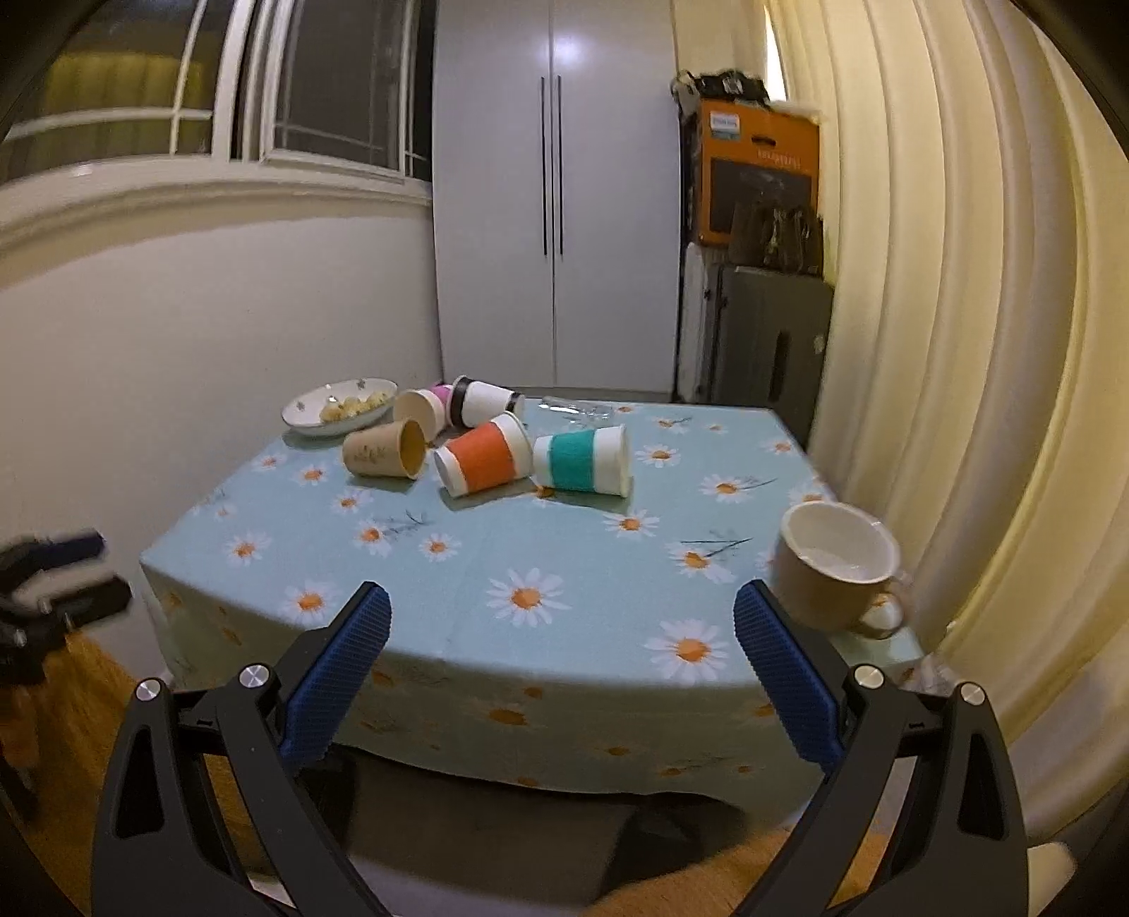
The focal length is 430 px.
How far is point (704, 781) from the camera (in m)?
0.304
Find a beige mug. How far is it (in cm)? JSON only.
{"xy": [820, 584], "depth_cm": 24.7}
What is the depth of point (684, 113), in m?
1.187
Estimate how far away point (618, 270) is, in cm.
159.8
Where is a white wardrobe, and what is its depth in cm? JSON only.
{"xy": [554, 154], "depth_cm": 138.4}
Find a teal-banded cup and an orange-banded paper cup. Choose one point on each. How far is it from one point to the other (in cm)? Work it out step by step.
Teal-banded cup: pixel (590, 460), depth ≈ 42.7 cm
Orange-banded paper cup: pixel (495, 453), depth ≈ 44.6 cm
Offset in the image plane ≈ 9.7 cm
Depth offset = 44.6 − 42.7 = 1.9 cm
Total distance = √(offset in the image plane² + depth offset²) = √(9.7² + 1.9²) = 9.9 cm
